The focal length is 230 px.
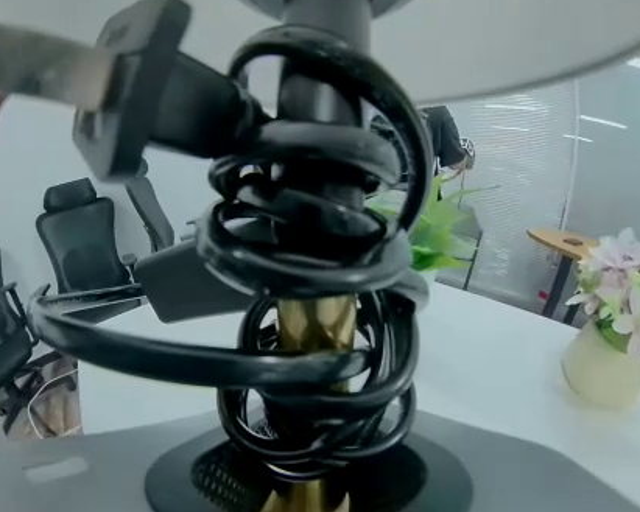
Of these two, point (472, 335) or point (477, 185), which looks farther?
point (477, 185)

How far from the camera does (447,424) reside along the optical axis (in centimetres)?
17.2

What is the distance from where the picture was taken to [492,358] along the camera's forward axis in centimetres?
24.4

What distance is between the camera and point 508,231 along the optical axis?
1.67m

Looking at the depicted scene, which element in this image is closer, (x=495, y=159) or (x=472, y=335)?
(x=472, y=335)

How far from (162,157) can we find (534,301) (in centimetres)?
314.0

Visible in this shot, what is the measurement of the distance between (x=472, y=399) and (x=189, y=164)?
6.684 ft

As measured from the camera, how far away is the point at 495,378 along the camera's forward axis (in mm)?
213

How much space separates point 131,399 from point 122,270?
4.785 feet

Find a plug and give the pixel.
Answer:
(142, 87)

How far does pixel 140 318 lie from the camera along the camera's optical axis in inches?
13.60

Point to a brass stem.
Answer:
(298, 343)

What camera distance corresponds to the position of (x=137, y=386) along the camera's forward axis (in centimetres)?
21.2

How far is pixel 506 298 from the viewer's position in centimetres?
174.6

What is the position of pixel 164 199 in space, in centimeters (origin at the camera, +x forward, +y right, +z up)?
(155.8, -114.6, 43.9)

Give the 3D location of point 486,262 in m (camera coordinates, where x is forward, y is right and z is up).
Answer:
(1.845, 1.482, -0.024)

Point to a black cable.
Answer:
(313, 279)

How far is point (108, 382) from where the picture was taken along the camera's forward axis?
0.21 metres

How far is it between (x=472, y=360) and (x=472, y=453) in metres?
0.13

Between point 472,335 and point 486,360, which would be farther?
point 472,335
